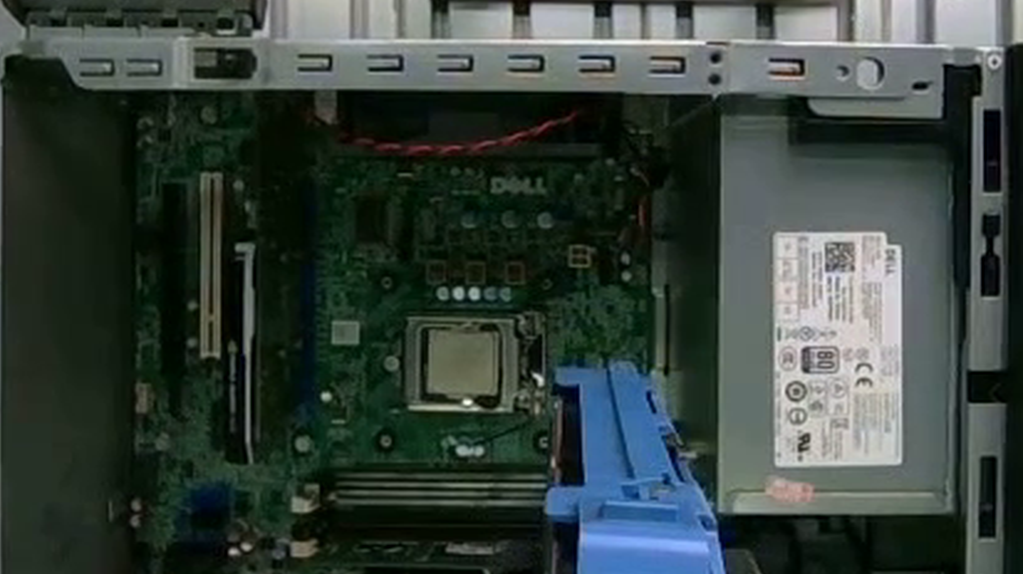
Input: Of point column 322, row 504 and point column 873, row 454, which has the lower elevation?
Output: point column 322, row 504
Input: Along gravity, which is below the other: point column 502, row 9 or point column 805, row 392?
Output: point column 502, row 9
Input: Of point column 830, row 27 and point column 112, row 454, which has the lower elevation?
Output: point column 830, row 27
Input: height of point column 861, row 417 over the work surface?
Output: about 16.0 cm
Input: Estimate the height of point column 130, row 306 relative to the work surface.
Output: about 2.1 cm
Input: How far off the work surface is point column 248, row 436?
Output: about 8.9 cm
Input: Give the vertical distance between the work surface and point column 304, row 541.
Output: about 3.8 cm
